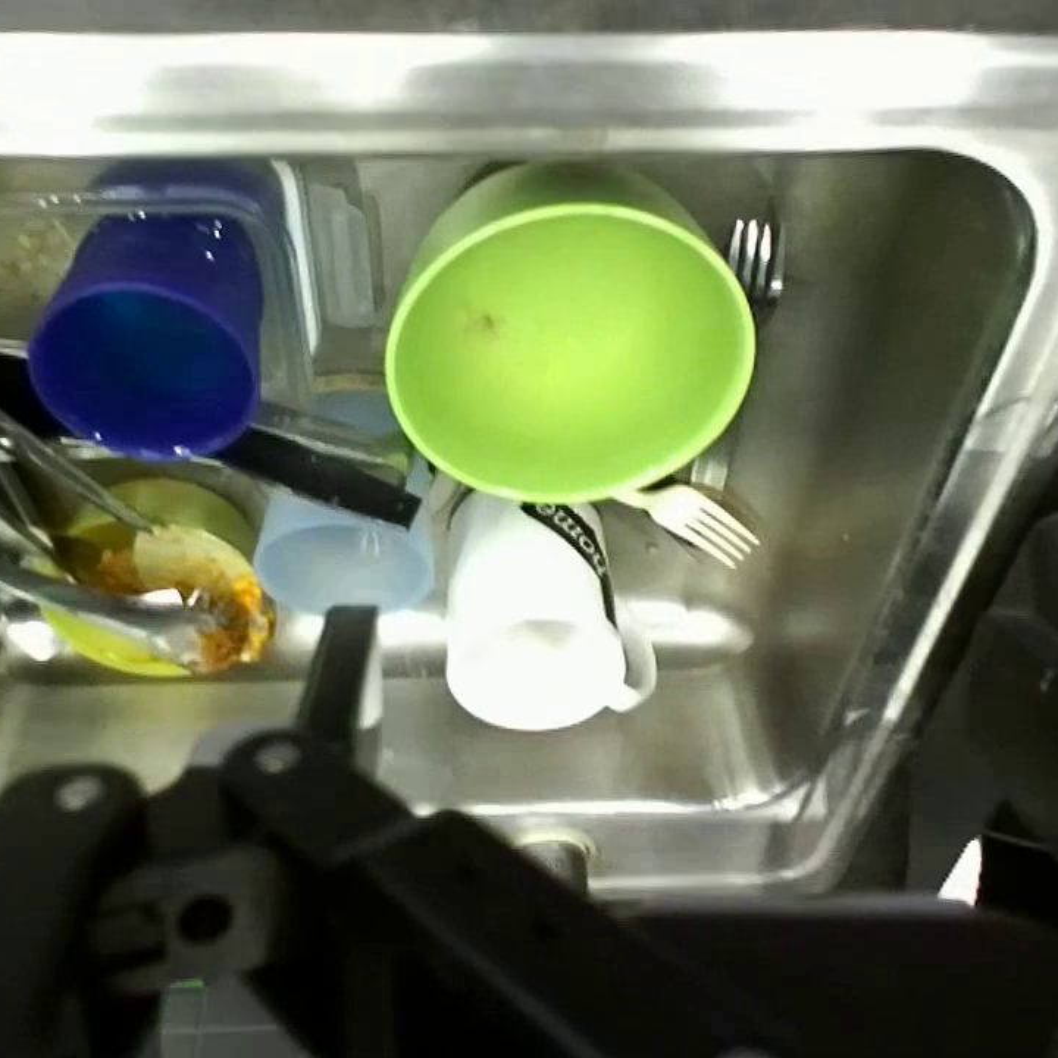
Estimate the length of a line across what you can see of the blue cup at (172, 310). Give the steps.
True span ~ 7.3 cm
Endpoints: (49, 301), (261, 317)
Span in the image = sqrt((261 - 49)**2 + (317 - 301)**2) = 213 px
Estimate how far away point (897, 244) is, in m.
0.436
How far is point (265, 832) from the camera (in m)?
0.104
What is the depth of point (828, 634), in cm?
51.9
